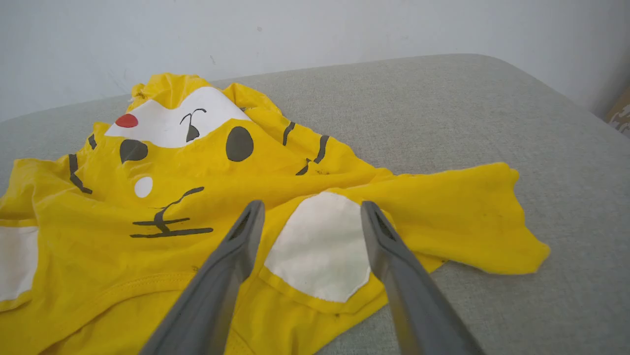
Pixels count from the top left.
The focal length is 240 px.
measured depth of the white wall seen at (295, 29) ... 511 mm
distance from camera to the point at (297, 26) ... 507 mm
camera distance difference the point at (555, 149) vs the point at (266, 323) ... 80 mm
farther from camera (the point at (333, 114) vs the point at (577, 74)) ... the point at (577, 74)
